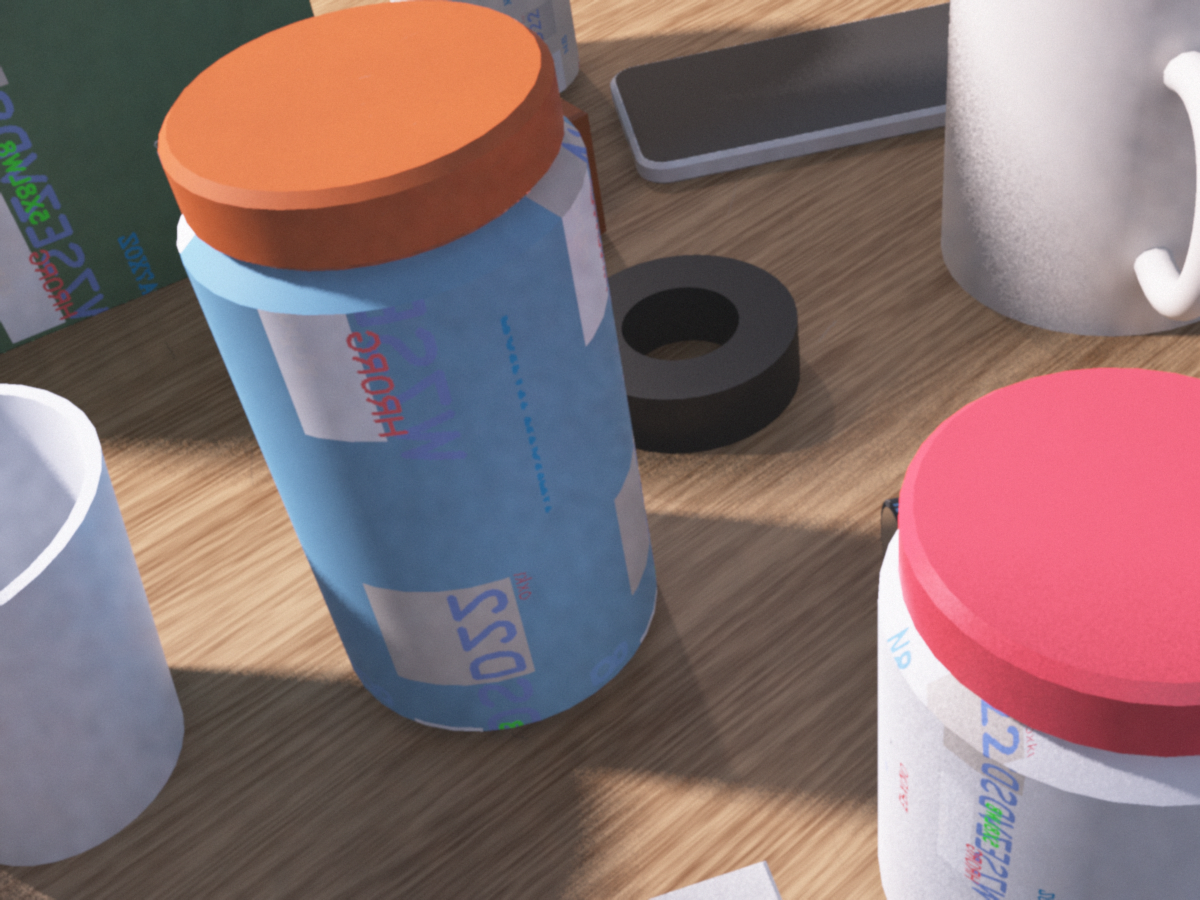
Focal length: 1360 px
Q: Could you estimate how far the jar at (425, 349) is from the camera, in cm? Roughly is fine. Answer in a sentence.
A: The depth is 22 cm.
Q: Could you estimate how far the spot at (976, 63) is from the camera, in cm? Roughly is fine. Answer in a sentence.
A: The depth is 34 cm.
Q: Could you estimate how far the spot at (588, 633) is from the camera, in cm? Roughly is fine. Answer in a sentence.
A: The depth is 29 cm.
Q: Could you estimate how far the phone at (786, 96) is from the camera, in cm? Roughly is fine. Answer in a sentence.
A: The depth is 47 cm.
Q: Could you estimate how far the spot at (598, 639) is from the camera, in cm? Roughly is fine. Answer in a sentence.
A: The depth is 29 cm.
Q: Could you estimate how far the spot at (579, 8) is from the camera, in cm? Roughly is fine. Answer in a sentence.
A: The depth is 56 cm.
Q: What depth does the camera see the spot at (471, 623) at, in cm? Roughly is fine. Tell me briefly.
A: 27 cm.
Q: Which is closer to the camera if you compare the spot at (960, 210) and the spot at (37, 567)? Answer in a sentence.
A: The closer one is the spot at (37, 567).
